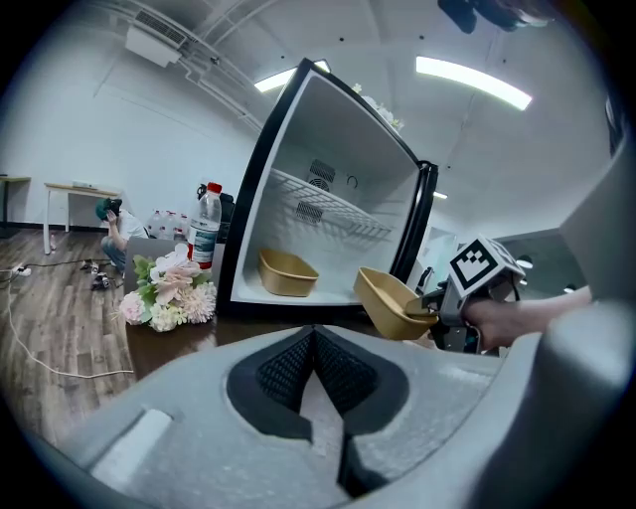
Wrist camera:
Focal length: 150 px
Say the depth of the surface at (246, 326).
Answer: 9.1 inches
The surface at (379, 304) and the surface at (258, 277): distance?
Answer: 9.5 inches
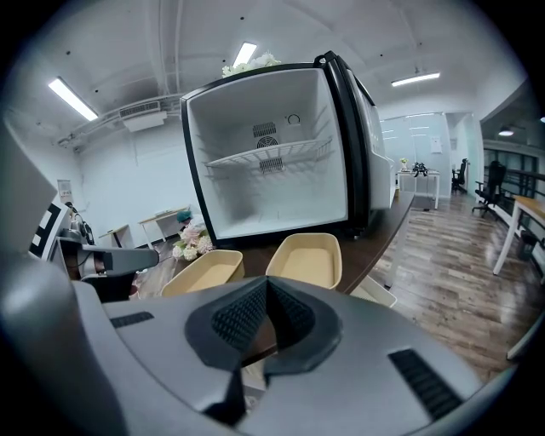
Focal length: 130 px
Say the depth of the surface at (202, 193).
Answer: 12.8 inches
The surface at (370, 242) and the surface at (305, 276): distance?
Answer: 7.9 inches
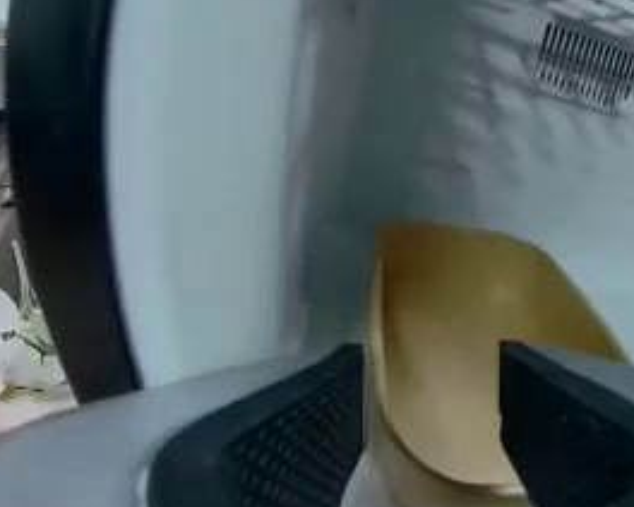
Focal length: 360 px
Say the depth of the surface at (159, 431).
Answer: 3.0 inches
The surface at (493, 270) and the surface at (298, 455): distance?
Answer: 6.8 inches
